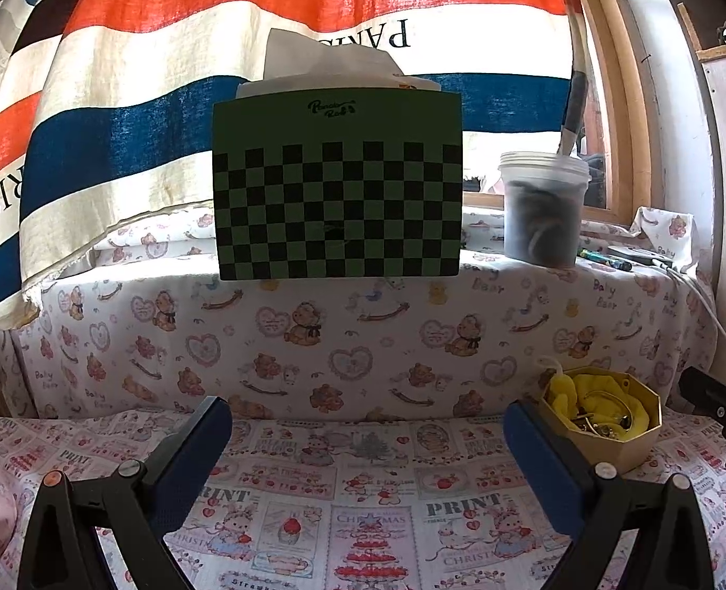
Prompt: How far would I have to move to get from point <103, 173> to the green checkered tissue box @ <338, 187> in a straight line? No need to be exact. Use a full sentence.
Response: The Euclidean distance from point <103, 173> to the green checkered tissue box @ <338, 187> measures 19 cm.

Prompt: camera to the green checkered tissue box @ <338, 187> distance pls
No need to be exact. Use a full sentence.
Response: The camera is separated from the green checkered tissue box @ <338, 187> by 20 cm.

Prompt: What distance is point <582, 382> from the camera at? No need to be exact. Use a full sentence.
Response: From the lens, point <582, 382> is about 25 cm away.

Prompt: Report the depth value at point <103, 173>. No need to be exact. Use a full sentence.
Response: The estimated depth of point <103, 173> from the camera is 18 cm.

Prompt: Compare the depth of point <219, 522> and point <374, 360>. Which is farther? Use a full sentence.
Response: Between point <219, 522> and point <374, 360>, the one lying at greater depth is point <374, 360>.

Prompt: I need to know if point <218, 58> is closer than 10 cm to the camera. Write 1 for yes and 0 for no.
Response: 0

Prompt: Could you work out the distance between point <374, 360> and point <393, 384>? No need to be exact. Use a full sentence.
Response: Point <393, 384> lies at a distance from point <374, 360> of about 3 cm.

